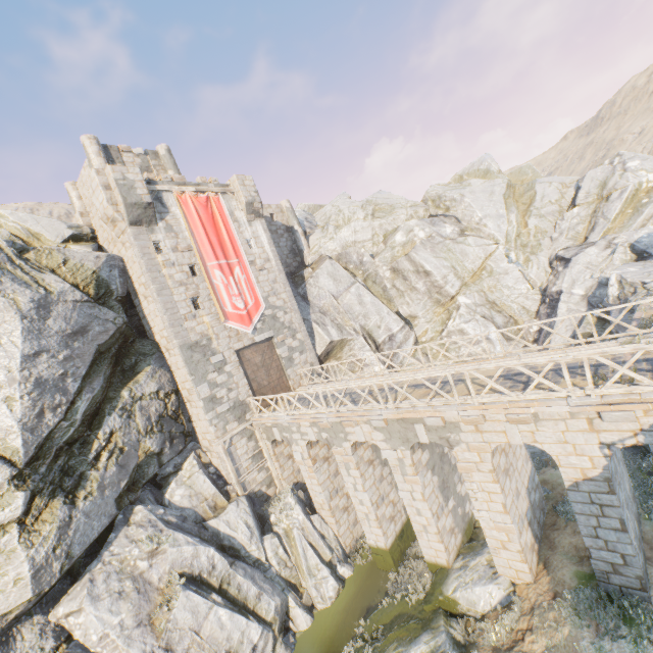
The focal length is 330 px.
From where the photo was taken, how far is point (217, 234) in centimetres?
1988

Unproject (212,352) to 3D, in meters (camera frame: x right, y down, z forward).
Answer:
(-6.31, 1.44, 18.11)

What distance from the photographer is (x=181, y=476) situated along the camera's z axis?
54.7ft

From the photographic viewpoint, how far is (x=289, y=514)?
17.2 metres

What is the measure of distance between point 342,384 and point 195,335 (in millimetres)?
8515

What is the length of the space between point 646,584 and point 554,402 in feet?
19.2

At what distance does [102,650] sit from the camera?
11.4 meters

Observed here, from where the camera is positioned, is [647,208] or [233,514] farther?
[647,208]

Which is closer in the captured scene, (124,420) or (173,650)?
(173,650)

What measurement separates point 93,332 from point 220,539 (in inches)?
446

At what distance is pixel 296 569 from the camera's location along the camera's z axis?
16.0 m

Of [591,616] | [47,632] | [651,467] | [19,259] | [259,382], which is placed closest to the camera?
[591,616]

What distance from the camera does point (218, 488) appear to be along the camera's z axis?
1705 cm

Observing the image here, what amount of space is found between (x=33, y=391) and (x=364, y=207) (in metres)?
28.9

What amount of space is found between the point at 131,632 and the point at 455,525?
42.5 feet

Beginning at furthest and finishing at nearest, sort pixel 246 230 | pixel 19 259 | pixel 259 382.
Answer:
pixel 246 230, pixel 259 382, pixel 19 259

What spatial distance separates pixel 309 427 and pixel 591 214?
25306 mm

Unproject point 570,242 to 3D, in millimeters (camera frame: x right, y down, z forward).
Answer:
(18033, -6212, 24094)

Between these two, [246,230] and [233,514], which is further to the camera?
[246,230]

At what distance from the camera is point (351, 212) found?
103 feet

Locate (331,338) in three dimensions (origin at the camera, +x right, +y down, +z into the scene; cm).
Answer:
(35, 89, 2473)

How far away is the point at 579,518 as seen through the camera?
31.4 ft

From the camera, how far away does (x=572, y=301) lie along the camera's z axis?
21500mm
